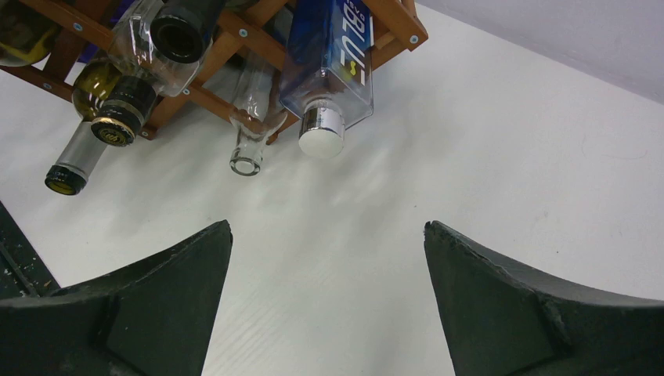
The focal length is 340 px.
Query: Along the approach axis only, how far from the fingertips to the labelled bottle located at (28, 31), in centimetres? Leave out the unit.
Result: 23
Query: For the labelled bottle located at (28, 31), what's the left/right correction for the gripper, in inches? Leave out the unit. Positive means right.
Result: -11
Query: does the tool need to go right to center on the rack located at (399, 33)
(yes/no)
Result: Yes.
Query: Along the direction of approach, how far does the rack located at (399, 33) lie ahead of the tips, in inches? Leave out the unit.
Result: 8
